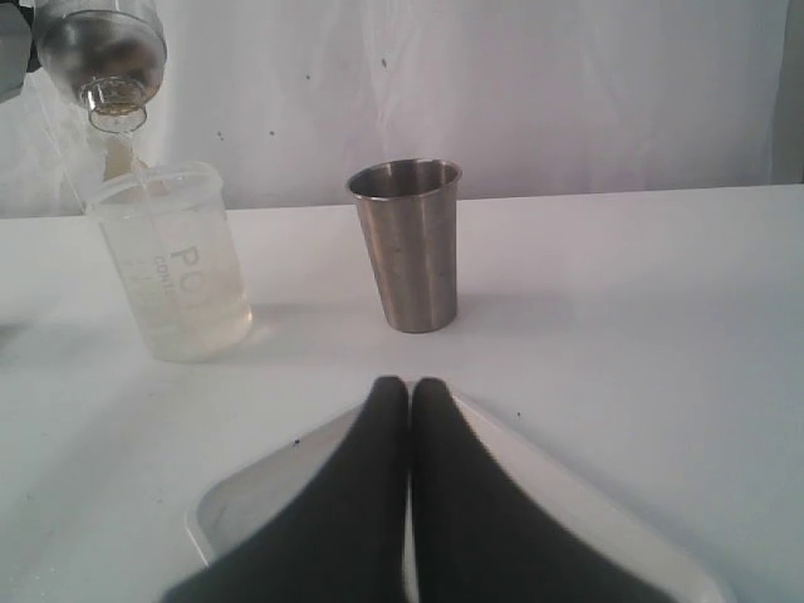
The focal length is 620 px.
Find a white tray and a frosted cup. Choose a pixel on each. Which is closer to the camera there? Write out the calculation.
White tray: at (241, 503), depth ≈ 36.3 cm
Frosted cup: at (160, 216), depth ≈ 44.8 cm
Compare the depths: 36.3 < 44.8
Answer: white tray
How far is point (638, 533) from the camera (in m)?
0.303
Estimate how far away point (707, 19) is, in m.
0.650
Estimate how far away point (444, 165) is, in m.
0.483
